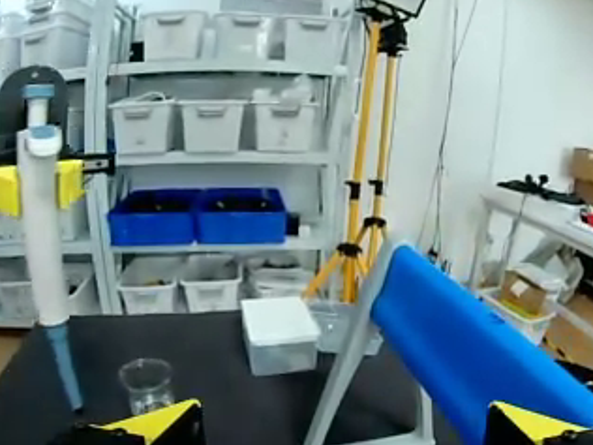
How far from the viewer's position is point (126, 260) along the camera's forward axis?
2086mm

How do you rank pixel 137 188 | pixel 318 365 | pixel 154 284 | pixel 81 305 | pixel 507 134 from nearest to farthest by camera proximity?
1. pixel 318 365
2. pixel 81 305
3. pixel 154 284
4. pixel 137 188
5. pixel 507 134

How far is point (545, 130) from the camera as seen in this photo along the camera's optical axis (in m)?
2.606

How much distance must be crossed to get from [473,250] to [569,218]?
1076mm

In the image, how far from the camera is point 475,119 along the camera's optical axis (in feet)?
8.166

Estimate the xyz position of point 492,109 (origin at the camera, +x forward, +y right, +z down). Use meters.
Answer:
(2.493, 1.356, -0.838)

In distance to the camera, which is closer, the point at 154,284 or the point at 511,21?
the point at 154,284

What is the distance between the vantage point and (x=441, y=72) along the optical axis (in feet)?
7.738

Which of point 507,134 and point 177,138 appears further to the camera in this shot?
point 507,134

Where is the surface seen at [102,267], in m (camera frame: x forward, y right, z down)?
(1.800, -0.974, 0.197)

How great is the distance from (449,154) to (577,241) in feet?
3.832

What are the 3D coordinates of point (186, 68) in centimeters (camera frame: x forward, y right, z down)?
(162.5, -49.7, -68.6)

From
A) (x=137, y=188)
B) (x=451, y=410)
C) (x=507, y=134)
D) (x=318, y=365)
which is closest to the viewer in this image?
(x=451, y=410)

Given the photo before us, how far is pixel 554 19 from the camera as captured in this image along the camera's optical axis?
2.372 m

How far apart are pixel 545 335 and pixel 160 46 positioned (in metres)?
2.650

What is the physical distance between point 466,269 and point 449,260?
191mm

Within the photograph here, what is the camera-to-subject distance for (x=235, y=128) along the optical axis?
1680mm

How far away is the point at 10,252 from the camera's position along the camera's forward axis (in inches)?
66.12

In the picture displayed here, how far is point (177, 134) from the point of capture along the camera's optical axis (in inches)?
70.37

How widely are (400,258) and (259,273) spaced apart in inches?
71.98

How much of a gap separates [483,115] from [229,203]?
181.0cm

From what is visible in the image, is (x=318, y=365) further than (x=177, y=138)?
No

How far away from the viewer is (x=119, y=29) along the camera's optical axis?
1750mm
